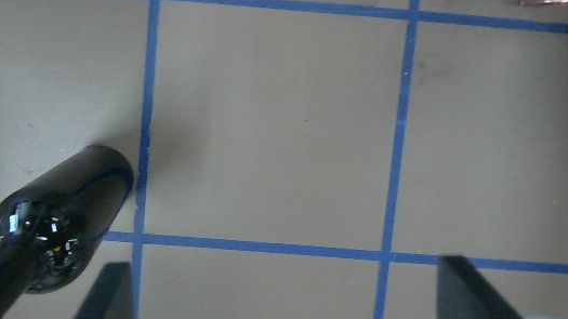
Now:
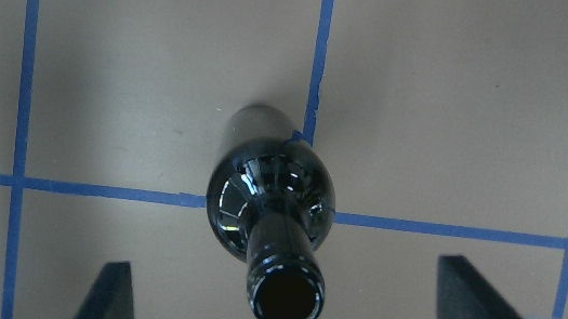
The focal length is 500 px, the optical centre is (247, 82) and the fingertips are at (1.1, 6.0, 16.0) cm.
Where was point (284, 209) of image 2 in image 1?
[30, 245]
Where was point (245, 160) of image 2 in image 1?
[20, 202]
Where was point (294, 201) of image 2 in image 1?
[40, 241]
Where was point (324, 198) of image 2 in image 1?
[80, 235]
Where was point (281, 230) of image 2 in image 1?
out of view
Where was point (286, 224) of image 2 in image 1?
[10, 262]
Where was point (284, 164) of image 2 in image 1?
[48, 210]
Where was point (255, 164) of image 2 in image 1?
[26, 207]
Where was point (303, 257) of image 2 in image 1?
out of view
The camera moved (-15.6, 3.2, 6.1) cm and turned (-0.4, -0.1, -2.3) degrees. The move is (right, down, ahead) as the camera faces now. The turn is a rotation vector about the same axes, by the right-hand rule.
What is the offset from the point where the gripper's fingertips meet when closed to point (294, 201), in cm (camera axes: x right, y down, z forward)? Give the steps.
Match in image 1: (40, 241)
Lens distortion: small
Corrected for the turn = (40, 241) rotated by (0.4, 0.1, 2.3) degrees = (35, 229)
Parallax in x = 35 − 294 = -259 px
Pixels from centre = 35 − 247 = -212 px
Depth = (focal length × move right − pixels from centre × move ahead) / parallax = (500 × (-15.6) − (-212) × 6.1) / (-259) = (-7800 − (-1293.2)) / (-259) = -6506.8 / (-259) = 25.1 cm
Right of the camera = (x − centre x) × depth / focal length = (294 − 247) × 25.1 / 500 = 2.4 cm
Down from the camera = (y − centre y) × depth / focal length = (201 − 82) × 25.1 / 500 = 6.0 cm
Offset = (right, down, depth) − fingertips = (2.4, 6.0, 25.1) − (1.1, 6.0, 16.0) = (1.3, 0.0, 9.1) cm
Between the fingers? no
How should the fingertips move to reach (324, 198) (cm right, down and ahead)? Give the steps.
Match in image 1: (80, 235)
Lens distortion: small
Corrected for the turn = (80, 235) rotated by (0.4, 0.1, 2.3) degrees = (75, 224)
Parallax in x = 75 − 324 = -249 px
Pixels from centre = 75 − 247 = -172 px
Depth = (focal length × move right − pixels from centre × move ahead) / parallax = (500 × (-15.6) − (-172) × 6.1) / (-249) = (-7800 − (-1049.2)) / (-249) = -6750.8 / (-249) = 27.1 cm
Right of the camera = (x − centre x) × depth / focal length = (324 − 247) × 27.1 / 500 = 4.2 cm
Down from the camera = (y − centre y) × depth / focal length = (198 − 82) × 27.1 / 500 = 6.3 cm
Offset = (right, down, depth) − fingertips = (4.2, 6.3, 27.1) − (1.1, 6.0, 16.0) = (3.1, 0.3, 11.1) cm
Between the fingers? no
